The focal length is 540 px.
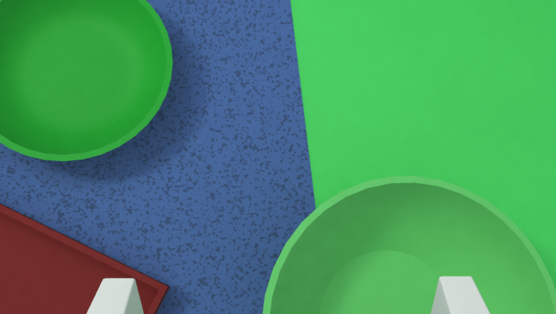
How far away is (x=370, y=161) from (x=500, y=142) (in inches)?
2.89

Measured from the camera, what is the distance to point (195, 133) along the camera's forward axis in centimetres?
27.4

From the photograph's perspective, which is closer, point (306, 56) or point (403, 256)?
point (403, 256)

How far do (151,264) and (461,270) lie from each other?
0.150 meters

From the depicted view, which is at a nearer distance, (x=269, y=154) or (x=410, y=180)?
(x=410, y=180)

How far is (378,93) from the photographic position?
0.291m

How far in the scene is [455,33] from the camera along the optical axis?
30.4 cm

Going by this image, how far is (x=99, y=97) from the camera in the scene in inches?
10.60

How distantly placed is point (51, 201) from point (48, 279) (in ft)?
0.121

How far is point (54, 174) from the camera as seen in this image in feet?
0.860

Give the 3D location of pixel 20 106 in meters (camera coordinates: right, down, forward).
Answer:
(-0.126, -0.025, 0.263)

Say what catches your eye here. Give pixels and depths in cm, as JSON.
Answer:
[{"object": "bowl", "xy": [79, 74], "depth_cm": 27.1}]

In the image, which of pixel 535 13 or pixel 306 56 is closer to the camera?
pixel 306 56

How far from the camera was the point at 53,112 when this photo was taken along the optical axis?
265 mm

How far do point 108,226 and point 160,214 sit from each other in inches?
0.98

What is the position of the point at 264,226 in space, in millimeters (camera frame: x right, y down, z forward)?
(-7, 35, 267)

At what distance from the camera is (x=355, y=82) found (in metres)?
0.291

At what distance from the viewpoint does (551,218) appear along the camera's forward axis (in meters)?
0.285
